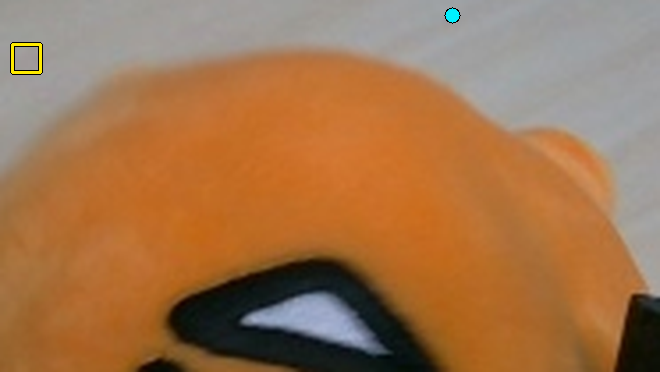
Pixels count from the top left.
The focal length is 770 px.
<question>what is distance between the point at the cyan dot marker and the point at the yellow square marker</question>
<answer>16.4 cm</answer>
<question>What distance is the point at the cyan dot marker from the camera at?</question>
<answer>31.8 cm</answer>
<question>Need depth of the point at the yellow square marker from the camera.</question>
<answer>28.0 cm</answer>
